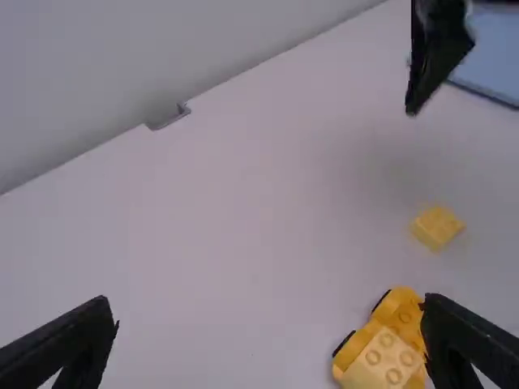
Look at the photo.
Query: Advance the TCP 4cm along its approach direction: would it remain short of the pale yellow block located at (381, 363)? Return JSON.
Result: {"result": true}
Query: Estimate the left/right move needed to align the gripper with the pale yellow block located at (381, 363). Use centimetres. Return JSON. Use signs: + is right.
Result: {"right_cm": 7.8}
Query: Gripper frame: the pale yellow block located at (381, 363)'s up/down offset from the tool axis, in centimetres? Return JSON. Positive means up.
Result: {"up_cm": -12.3}
